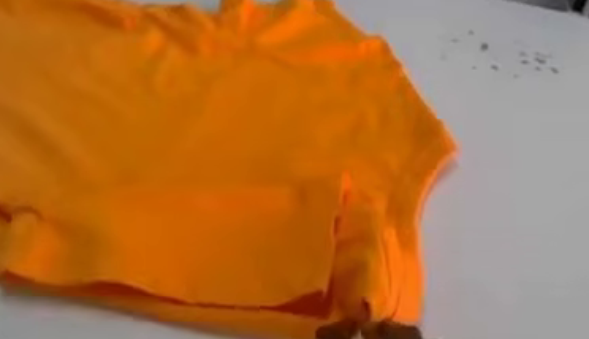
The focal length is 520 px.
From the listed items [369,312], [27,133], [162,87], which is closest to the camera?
[369,312]

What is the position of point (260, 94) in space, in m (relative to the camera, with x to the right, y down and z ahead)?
(-0.025, -0.056, 0.402)

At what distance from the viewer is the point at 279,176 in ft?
1.081

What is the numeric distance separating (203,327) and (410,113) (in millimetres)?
221

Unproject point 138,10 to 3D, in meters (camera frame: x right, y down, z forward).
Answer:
(-0.132, -0.135, 0.469)

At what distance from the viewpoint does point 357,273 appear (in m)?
0.263

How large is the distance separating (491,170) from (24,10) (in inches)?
15.99

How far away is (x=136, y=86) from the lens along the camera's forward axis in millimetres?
397

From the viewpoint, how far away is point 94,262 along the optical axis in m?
0.264

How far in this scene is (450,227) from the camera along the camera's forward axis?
30.7 cm

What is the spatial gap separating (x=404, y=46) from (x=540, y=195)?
215 mm

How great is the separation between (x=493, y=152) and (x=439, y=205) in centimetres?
8.1

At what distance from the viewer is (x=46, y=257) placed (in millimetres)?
266

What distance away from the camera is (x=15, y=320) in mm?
242

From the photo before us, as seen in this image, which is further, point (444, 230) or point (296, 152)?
point (296, 152)

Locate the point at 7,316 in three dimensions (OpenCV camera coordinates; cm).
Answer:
(-13.0, 6.7, 24.3)

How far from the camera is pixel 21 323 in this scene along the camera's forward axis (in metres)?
0.240

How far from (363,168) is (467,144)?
0.305ft

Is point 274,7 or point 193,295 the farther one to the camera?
point 274,7

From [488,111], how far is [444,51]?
10.1 centimetres

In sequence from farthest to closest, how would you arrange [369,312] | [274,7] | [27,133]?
[274,7]
[27,133]
[369,312]

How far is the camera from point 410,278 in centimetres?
26.6

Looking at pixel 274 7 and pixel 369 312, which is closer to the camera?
pixel 369 312
